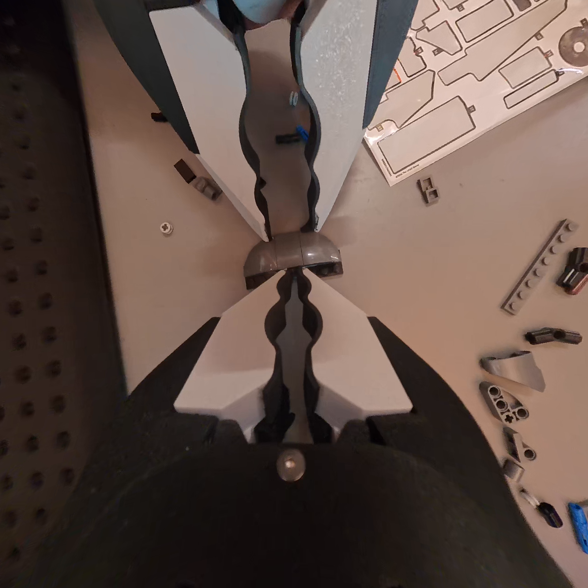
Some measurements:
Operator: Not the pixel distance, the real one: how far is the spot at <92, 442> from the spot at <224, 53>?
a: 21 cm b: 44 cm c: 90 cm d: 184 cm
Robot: a
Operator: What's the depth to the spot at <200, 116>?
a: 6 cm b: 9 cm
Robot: b
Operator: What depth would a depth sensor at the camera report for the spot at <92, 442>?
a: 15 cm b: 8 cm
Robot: a
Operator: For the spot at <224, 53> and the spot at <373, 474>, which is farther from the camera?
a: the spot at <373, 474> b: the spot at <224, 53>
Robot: b
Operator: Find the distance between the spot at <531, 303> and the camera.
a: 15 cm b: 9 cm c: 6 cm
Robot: a
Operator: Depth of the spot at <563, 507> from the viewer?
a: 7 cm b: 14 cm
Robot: b
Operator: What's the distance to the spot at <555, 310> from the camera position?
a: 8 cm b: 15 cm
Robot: b
